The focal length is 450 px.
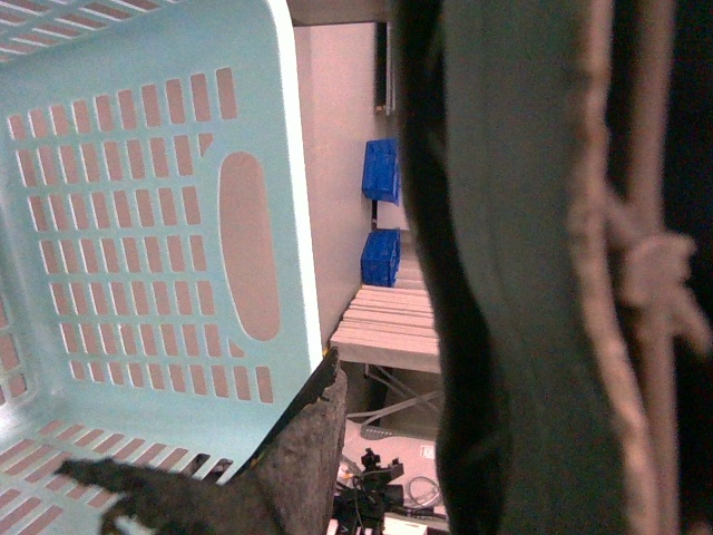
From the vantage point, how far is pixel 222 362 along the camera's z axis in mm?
275

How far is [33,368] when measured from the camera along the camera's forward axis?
302mm

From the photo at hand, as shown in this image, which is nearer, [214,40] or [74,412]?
[214,40]

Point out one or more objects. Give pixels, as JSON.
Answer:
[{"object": "dark strap", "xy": [524, 279]}]

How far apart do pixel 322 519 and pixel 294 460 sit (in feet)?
0.05

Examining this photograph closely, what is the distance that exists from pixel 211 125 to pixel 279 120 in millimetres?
43

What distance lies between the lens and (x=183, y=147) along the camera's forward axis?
24.6 cm

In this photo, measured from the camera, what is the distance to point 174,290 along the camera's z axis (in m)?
0.27

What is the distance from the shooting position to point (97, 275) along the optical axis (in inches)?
11.14

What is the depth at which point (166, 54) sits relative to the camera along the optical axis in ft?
0.75

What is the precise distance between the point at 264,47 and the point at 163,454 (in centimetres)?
24.3

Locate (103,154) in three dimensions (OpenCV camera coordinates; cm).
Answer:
(-14.8, -7.0, 25.8)

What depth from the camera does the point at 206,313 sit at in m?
0.27

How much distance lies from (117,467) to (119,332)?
253 mm

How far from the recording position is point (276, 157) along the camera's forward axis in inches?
8.78

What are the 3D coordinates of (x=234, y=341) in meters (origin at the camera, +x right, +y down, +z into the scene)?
(-0.073, 0.041, 0.268)
